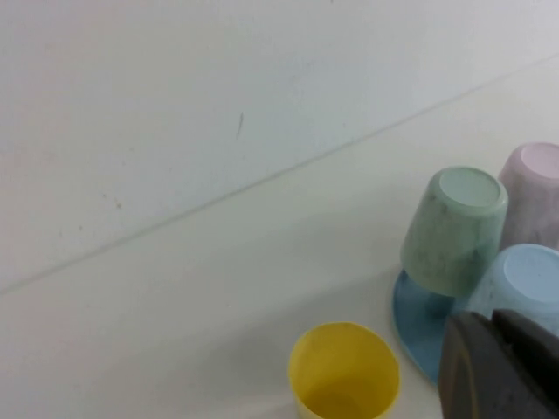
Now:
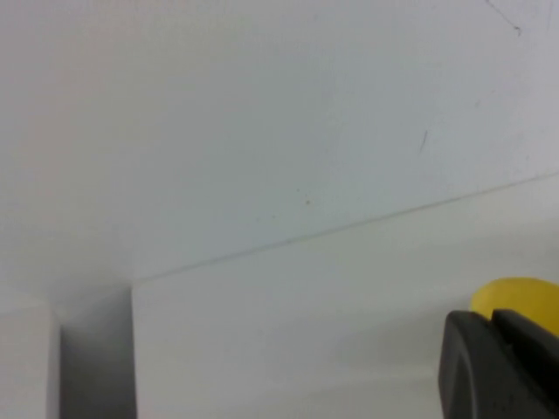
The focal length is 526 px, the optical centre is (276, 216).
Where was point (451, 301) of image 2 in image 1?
[282, 306]
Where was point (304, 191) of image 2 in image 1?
[122, 193]
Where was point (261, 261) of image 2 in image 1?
[82, 273]
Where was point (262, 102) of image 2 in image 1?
[52, 111]
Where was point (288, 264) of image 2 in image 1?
[114, 275]
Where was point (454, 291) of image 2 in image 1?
[285, 294]
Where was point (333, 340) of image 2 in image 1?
[166, 372]
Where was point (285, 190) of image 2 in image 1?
[99, 196]
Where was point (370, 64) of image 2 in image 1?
[181, 56]
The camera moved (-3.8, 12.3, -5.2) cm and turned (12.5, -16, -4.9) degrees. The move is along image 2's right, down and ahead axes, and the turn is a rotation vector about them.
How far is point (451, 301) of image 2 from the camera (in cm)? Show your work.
Same point in image 1: (282, 306)
Lens distortion: small
Without the rotation = (282, 306) rotated by (-12.5, 16, 4.9) degrees = (425, 445)
Parallax in y = 445 − 301 = 144 px
Pixels from centre = 445 − 216 = 229 px
Depth = (focal length × move down − pixels from centre × move ahead) / parallax = (526 × 12.3 − 229 × (-5.2)) / 144 = (6469.8 − (-1190.8)) / 144 = 7660.6 / 144 = 53.2 cm
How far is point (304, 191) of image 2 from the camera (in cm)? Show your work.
Same point in image 1: (122, 193)
Lens distortion: small
Without the rotation = (122, 193) rotated by (-12.5, 16, 4.9) degrees = (270, 301)
Parallax in y = 301 − 191 = 110 px
Pixels from centre = 301 − 216 = 85 px
Depth = (focal length × move down − pixels from centre × move ahead) / parallax = (526 × 12.3 − 85 × (-5.2)) / 110 = (6469.8 − (-442)) / 110 = 6911.8 / 110 = 62.8 cm
